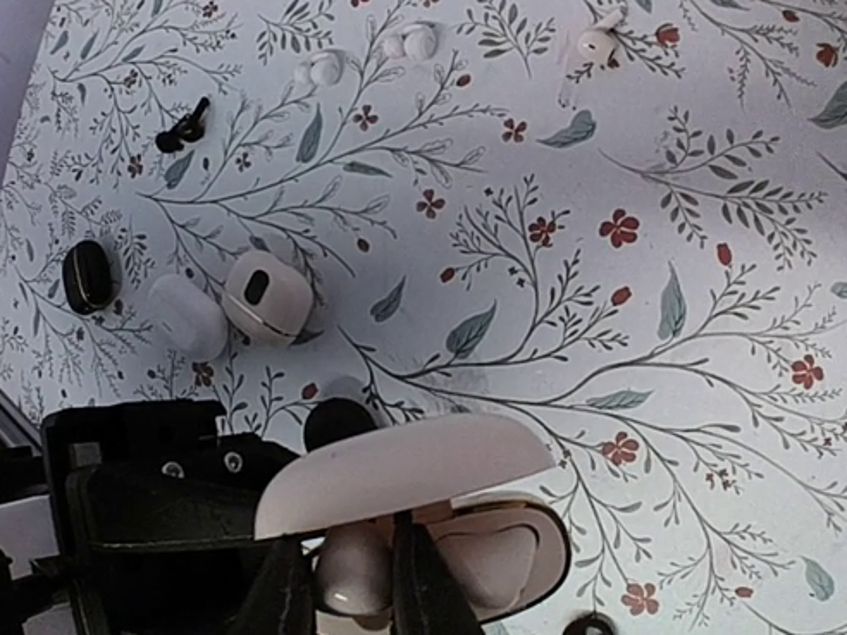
Quick one: fingertip distance to the earbud at pixel (355, 561)? A rough figure will do. 9 mm
